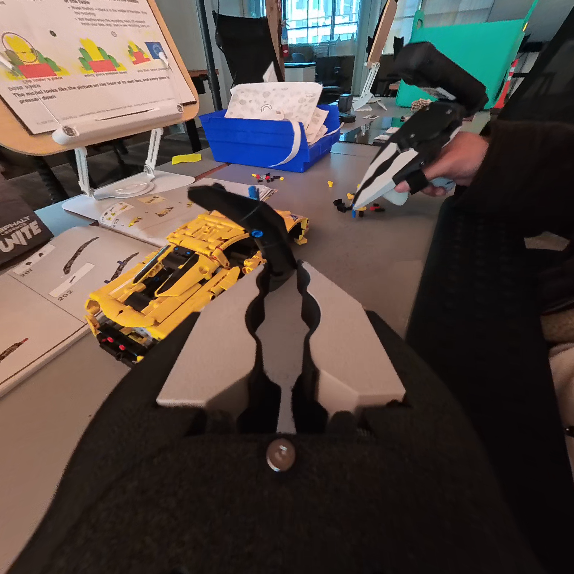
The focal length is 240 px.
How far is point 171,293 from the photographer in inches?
8.07

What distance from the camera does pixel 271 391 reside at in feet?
0.639

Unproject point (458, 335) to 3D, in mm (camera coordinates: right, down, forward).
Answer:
(145, 41, 204)

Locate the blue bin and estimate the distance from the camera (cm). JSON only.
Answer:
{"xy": [267, 140], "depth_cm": 53.7}

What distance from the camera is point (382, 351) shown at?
78mm

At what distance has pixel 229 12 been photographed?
161.86 inches

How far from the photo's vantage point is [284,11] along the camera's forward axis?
489.7cm

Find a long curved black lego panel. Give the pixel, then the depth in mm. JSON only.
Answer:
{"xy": [239, 214], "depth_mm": 87}

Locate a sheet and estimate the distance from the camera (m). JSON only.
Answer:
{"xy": [93, 71], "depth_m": 0.354}

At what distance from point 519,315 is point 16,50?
2.082 feet

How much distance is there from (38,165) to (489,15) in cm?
716.8

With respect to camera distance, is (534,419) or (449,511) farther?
(534,419)

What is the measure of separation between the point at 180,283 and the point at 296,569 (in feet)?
0.664

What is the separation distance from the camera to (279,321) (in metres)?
0.249

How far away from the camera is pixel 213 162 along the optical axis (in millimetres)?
644

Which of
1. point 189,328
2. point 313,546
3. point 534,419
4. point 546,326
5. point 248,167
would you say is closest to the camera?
point 313,546

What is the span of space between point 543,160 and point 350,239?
0.751 feet

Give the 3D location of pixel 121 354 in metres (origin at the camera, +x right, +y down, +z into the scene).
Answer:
(-0.143, 0.058, 0.208)

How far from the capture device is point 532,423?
15.4 centimetres
